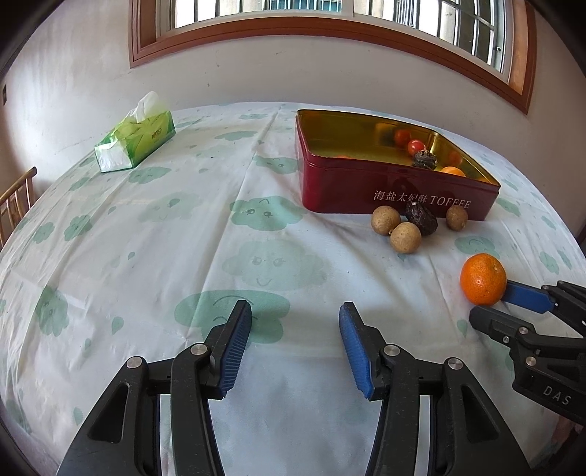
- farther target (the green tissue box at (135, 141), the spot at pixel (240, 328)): the green tissue box at (135, 141)
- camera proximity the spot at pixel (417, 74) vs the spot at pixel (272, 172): the spot at pixel (272, 172)
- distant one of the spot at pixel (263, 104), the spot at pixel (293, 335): the spot at pixel (263, 104)
